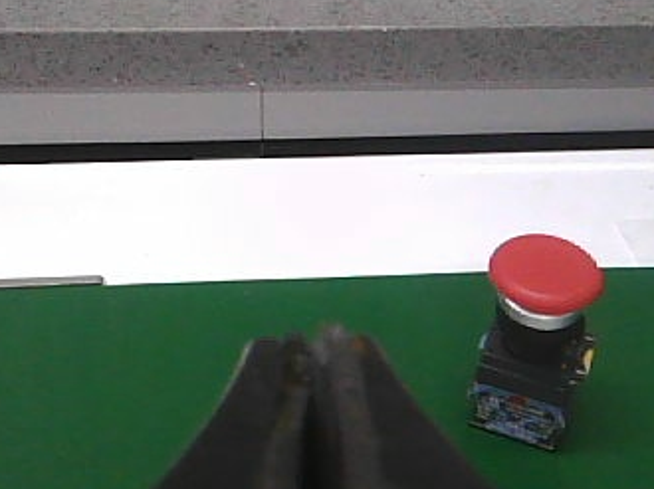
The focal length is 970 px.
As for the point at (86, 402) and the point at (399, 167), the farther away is the point at (399, 167).
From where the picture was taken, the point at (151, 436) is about 37.3 centimeters away.
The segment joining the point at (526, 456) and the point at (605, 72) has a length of 32.0 centimeters.
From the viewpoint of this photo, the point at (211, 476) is 8.1 centimeters away.
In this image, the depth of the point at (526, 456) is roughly 36.9 centimeters.
